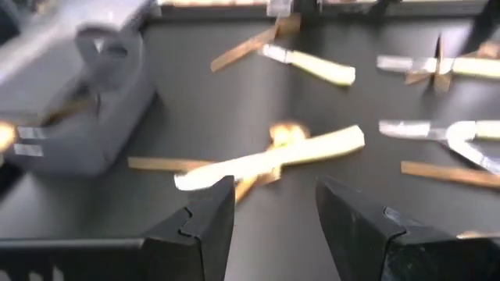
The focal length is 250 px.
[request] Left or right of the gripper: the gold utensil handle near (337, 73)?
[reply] right
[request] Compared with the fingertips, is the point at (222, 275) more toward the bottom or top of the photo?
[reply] Bottom.
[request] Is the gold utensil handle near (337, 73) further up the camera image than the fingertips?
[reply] Yes.
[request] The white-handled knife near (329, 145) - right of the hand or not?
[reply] Yes.
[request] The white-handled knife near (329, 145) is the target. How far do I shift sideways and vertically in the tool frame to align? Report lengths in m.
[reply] right: 0.076, then down: 0.045
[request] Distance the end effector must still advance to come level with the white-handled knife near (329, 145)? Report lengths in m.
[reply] 0.171
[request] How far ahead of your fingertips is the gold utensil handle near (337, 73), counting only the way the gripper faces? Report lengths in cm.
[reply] 30.4
